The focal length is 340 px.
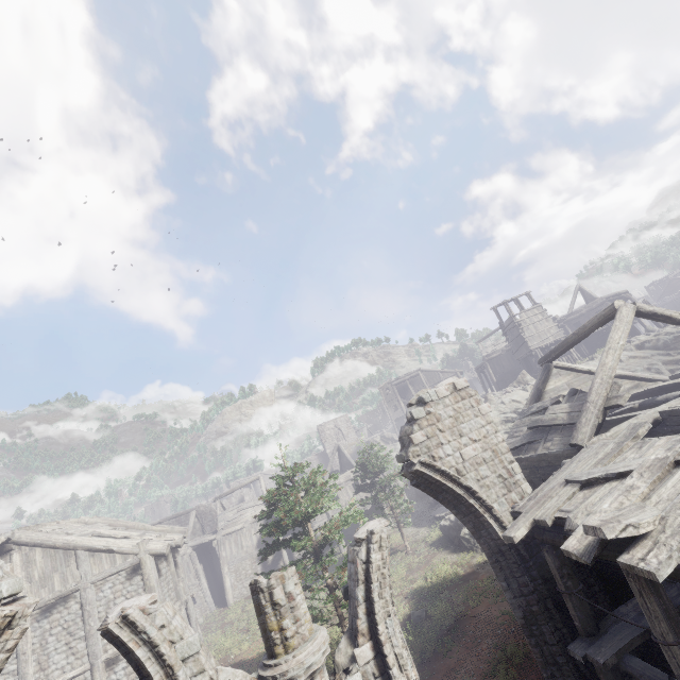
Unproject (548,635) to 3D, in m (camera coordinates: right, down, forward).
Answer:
(4.83, 6.85, 7.87)

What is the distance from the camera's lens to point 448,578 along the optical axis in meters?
17.5

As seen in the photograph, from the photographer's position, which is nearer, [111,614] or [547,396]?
[111,614]

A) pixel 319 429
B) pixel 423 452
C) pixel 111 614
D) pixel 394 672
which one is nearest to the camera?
pixel 111 614

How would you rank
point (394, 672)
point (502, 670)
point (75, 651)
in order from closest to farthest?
point (394, 672)
point (502, 670)
point (75, 651)

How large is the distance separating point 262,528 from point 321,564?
10.6ft

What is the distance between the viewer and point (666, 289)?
61312mm

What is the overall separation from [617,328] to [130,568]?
21.2m

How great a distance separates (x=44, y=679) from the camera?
13.3 m

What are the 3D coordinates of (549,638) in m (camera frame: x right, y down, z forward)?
(4.85, 6.89, 7.86)

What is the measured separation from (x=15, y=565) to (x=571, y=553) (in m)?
20.7

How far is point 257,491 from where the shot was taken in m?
79.6

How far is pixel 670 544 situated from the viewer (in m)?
4.22

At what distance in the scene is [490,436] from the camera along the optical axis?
993cm

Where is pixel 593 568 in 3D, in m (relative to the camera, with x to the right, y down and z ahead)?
(6.66, 6.01, 8.93)

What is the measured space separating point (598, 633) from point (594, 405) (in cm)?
506

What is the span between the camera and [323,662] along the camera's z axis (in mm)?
6559

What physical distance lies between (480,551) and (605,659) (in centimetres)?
1389

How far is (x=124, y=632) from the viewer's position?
5.82 metres

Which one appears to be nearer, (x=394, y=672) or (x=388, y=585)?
(x=394, y=672)

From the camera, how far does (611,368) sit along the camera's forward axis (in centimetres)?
963

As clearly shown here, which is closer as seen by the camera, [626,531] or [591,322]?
[626,531]

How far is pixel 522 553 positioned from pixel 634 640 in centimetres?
229
